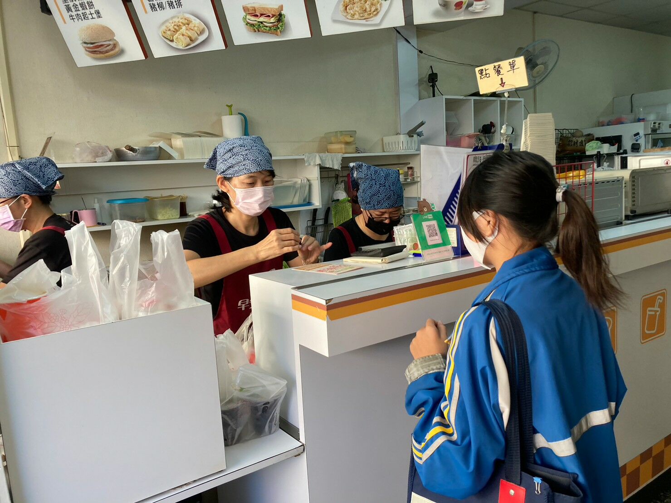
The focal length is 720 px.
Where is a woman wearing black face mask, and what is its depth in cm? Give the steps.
Location: (372, 212)
Edges: (341, 259), (391, 169)
Apparent span = √((391 - 341)² + (259 - 169)²) = 103 px
True span ≈ 43.6 cm
Depth = focal length × true span / apparent span = 720 × 43.6 / 103 = 304.8 cm
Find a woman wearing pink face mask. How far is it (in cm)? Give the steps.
Location: (242, 232)
Edges: (231, 329), (253, 136)
Apparent span = √((253 - 231)² + (329 - 136)²) = 194 px
True span ≈ 68.1 cm
Depth = focal length × true span / apparent span = 720 × 68.1 / 194 = 252.7 cm
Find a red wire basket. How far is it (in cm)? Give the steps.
Location: (576, 182)
Edges: (560, 222), (580, 162)
Apparent span = √((580 - 560)² + (222 - 162)²) = 63 px
True span ≈ 22.1 cm
Depth = focal length × true span / apparent span = 720 × 22.1 / 63 = 252.6 cm
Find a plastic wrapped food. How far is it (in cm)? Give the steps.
Location: (246, 393)
Edges: (228, 330), (257, 437)
Apparent span = √((257 - 228)² + (437 - 330)²) = 111 px
True span ≈ 30.0 cm
Depth = focal length × true span / apparent span = 720 × 30.0 / 111 = 194.6 cm
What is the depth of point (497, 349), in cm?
153.3
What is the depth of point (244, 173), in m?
2.473
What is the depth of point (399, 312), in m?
1.960
